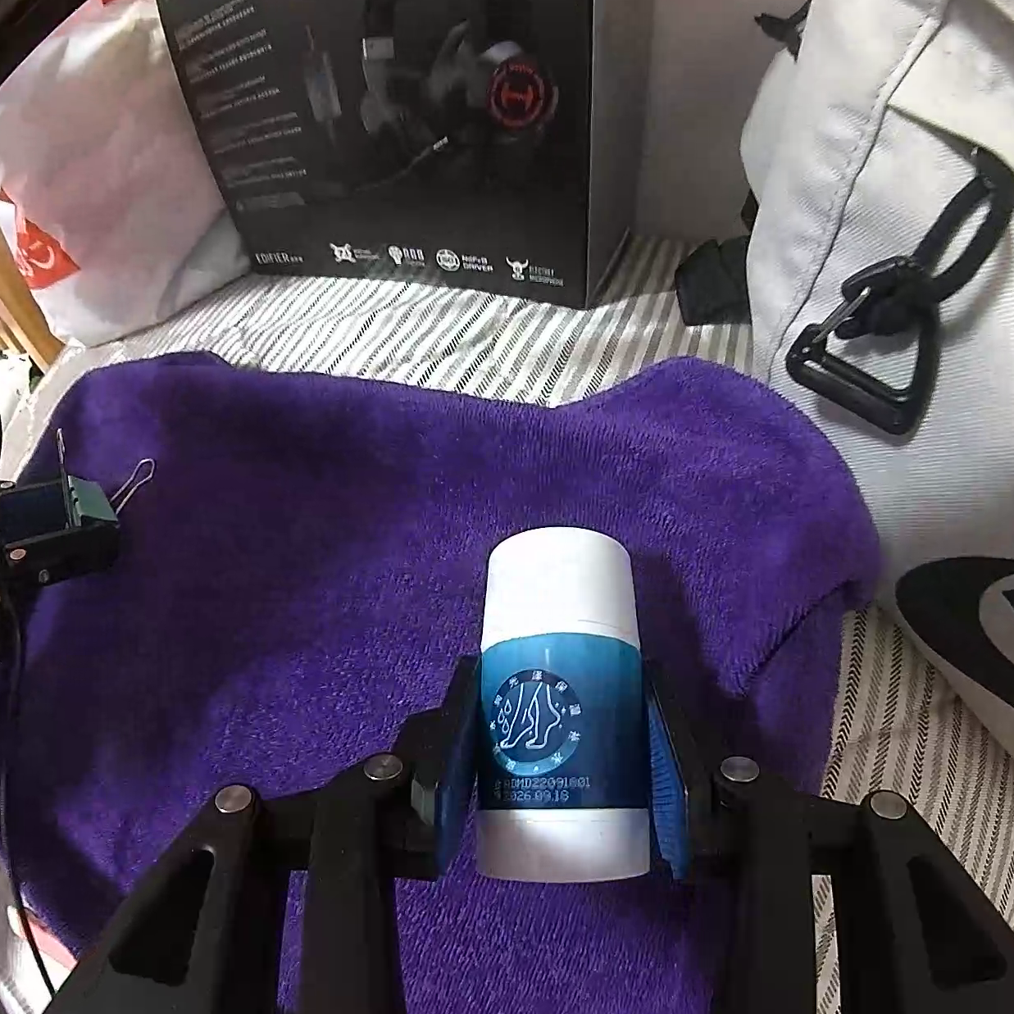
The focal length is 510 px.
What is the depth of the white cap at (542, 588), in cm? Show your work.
Real span: about 3.2 cm
Edges: (487, 590), (633, 586)
Span in pixels = sqrt((633 - 487)^2 + (590 - 586)^2) = 146 px
Depth = focal length * real span / span in pixels = 510 * 3.2 / 146 = 11.2 cm
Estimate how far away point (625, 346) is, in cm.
19.7
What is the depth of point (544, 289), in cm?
20.2
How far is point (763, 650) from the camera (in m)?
0.113
